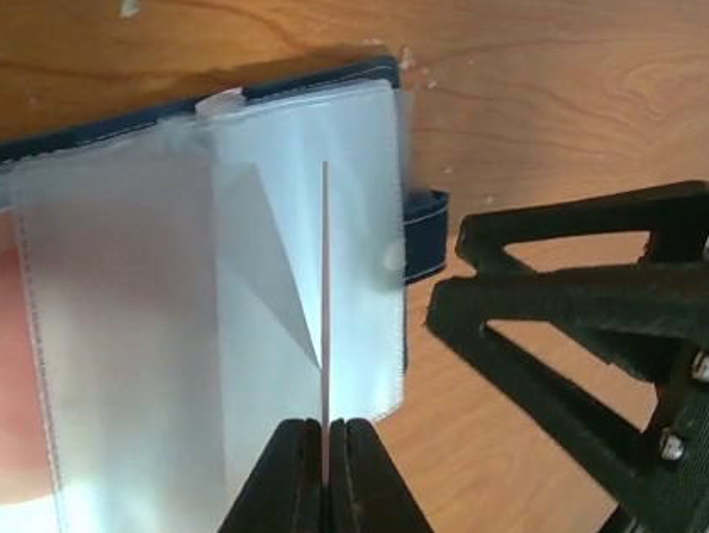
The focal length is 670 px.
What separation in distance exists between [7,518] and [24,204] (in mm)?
60

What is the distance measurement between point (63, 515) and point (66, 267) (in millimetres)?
53

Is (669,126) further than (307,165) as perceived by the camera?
Yes

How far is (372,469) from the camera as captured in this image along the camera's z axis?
0.077 meters

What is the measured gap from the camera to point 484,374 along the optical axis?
178 millimetres

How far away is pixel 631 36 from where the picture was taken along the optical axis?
33.5 centimetres

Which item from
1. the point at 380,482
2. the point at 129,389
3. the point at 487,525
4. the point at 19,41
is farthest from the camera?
the point at 487,525

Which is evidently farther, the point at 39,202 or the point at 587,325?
the point at 587,325

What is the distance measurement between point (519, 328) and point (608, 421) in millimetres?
144

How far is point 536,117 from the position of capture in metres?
0.271

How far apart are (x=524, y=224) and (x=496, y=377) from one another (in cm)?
6.4

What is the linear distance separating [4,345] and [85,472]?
0.034 metres

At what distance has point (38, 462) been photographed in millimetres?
127

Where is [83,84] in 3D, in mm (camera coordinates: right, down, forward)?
(-50, -34, 118)

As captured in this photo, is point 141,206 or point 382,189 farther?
point 382,189

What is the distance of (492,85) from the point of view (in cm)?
23.7

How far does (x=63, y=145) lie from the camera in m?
0.117

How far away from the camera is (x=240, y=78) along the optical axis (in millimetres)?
147

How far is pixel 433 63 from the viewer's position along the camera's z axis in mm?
205

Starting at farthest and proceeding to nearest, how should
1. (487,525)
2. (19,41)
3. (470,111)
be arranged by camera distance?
(487,525) → (470,111) → (19,41)

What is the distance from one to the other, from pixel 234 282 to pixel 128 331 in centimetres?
2.7

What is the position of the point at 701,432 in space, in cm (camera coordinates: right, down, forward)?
(7.6, 3.6, 15.4)

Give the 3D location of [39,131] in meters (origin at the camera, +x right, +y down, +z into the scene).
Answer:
(-0.056, -0.024, 0.114)
